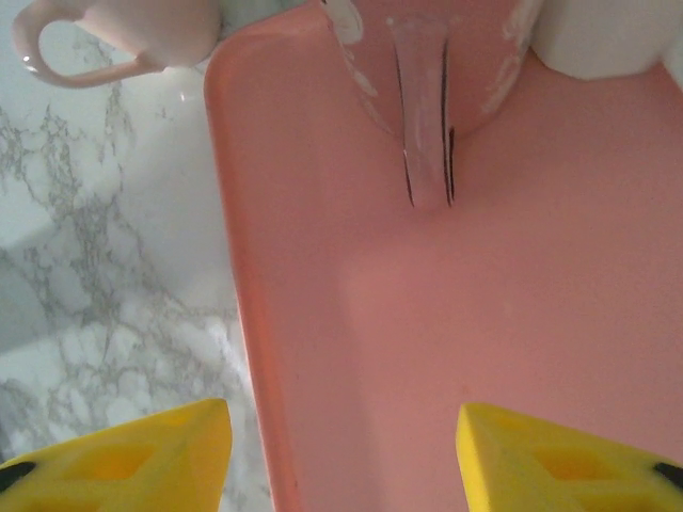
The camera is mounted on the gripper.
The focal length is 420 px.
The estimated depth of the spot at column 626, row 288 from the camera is 192 mm.
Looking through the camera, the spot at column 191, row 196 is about 258 mm away.
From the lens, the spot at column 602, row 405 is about 190 mm away.
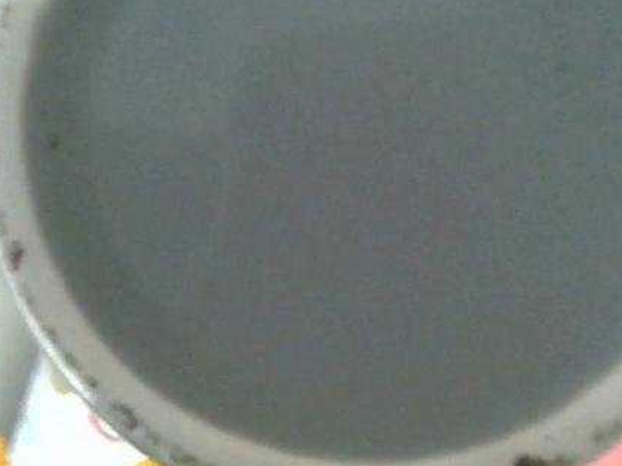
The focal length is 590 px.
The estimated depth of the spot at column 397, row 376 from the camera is 54 mm.
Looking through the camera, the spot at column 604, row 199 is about 54 mm away.
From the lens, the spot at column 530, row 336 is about 54 mm away.
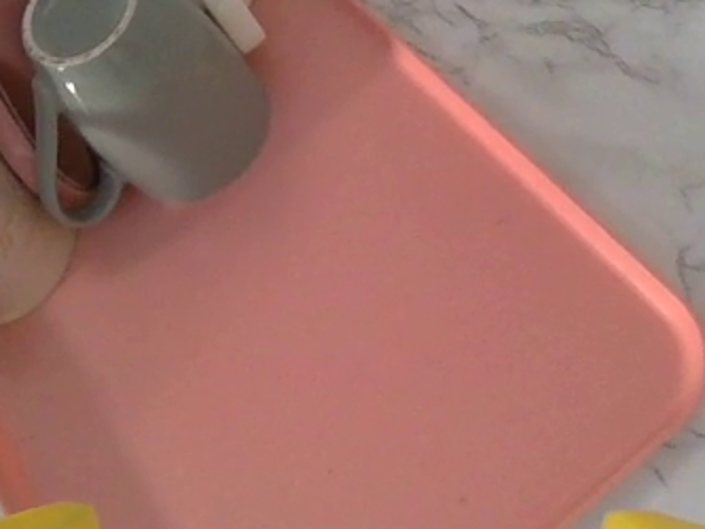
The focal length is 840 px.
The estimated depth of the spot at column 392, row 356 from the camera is 345 mm.
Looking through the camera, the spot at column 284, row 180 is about 387 mm away.
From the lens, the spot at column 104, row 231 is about 407 mm away.
